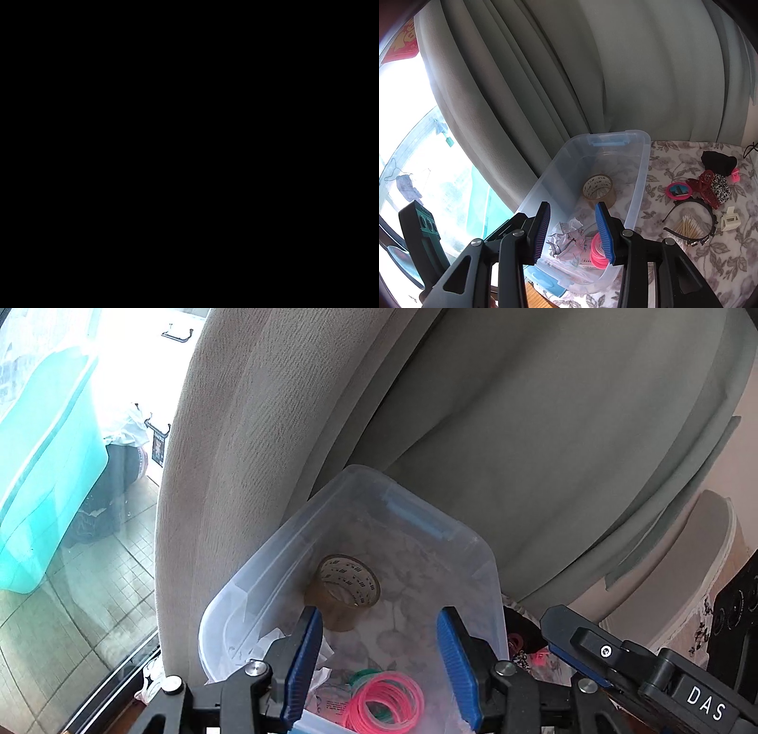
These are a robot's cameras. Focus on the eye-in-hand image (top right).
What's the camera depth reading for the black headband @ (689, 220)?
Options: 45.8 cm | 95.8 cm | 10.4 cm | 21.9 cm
21.9 cm
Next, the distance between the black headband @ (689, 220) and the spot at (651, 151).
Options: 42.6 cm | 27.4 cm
27.4 cm
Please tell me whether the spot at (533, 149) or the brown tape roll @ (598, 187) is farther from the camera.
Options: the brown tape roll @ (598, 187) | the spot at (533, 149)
the brown tape roll @ (598, 187)
